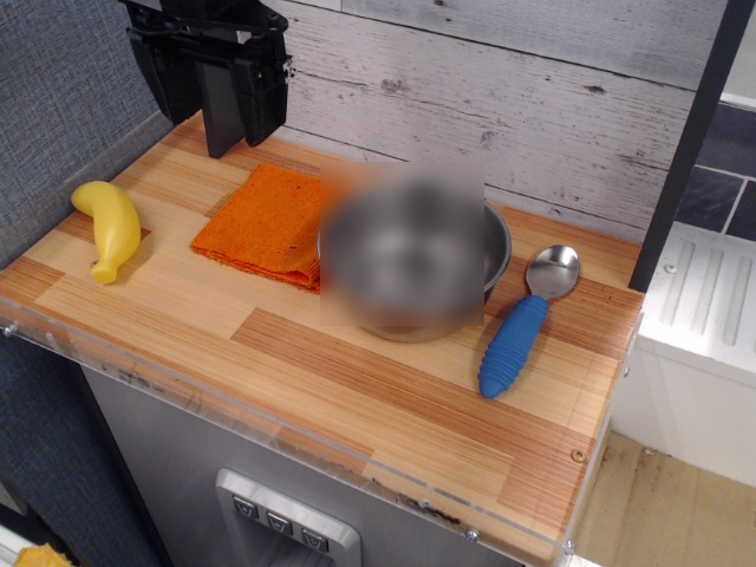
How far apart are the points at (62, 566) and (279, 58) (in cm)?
23.6
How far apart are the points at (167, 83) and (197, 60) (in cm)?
2.8
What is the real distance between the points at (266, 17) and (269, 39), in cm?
1.1
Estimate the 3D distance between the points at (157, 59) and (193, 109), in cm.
3.9
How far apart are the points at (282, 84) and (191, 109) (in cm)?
7.0
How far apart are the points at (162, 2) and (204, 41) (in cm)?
2.7
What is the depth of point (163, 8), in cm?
34.9
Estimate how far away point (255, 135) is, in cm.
37.1
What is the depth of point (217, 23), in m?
0.34
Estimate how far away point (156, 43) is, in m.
0.37
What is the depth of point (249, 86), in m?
0.35
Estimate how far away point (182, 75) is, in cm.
39.5
